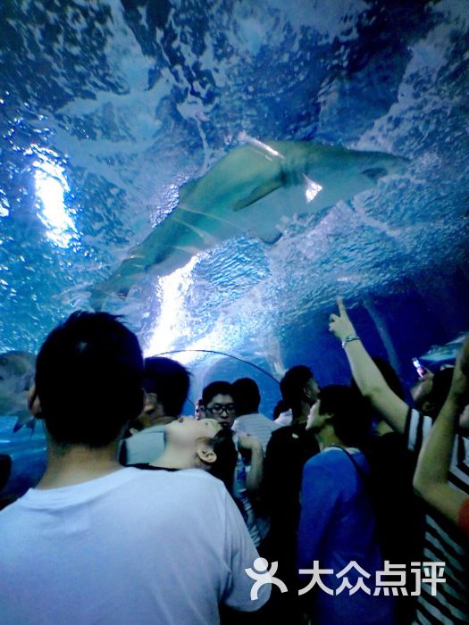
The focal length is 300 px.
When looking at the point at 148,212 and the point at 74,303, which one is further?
the point at 74,303

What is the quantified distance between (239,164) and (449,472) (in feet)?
13.9

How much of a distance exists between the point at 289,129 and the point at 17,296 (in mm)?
6580

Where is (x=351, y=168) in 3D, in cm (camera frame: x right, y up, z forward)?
(186, 229, 480)

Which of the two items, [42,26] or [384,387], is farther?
[42,26]

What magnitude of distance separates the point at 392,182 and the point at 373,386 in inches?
238

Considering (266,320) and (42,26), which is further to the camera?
(266,320)

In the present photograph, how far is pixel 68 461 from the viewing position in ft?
3.36

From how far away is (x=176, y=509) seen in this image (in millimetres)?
910

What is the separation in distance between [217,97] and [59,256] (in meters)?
4.08

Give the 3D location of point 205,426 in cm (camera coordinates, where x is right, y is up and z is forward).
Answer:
(-15, -59, 157)

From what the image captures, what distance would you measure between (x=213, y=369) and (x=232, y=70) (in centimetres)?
2928

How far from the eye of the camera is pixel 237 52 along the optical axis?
323 centimetres

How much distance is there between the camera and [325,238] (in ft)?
26.5

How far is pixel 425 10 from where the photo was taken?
3.30m

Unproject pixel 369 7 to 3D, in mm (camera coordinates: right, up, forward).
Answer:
(1410, 3189, 3158)

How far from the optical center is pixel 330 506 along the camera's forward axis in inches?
71.6

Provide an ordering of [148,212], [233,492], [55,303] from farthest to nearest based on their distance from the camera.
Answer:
[55,303] → [148,212] → [233,492]

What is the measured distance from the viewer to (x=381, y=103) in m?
4.20

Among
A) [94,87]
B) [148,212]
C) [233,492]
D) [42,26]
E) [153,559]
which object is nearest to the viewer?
[153,559]

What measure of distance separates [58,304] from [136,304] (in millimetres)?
1815

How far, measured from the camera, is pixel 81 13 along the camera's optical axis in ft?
9.05

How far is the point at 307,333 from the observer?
19.9 m
